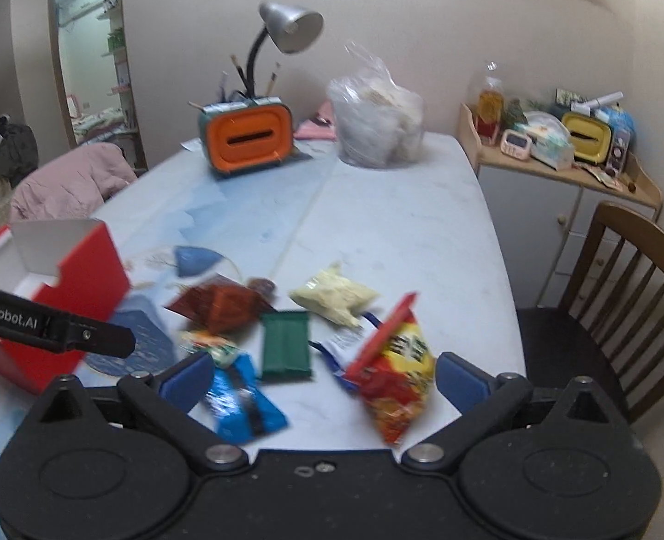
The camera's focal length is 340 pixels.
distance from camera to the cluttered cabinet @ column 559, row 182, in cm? Roughly 68.0 cm.
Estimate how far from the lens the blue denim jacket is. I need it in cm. This photo doesn't show any blue denim jacket.
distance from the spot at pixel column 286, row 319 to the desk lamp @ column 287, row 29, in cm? Roughly 68.2 cm.
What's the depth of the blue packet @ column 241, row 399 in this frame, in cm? Roughly 25.9 cm.
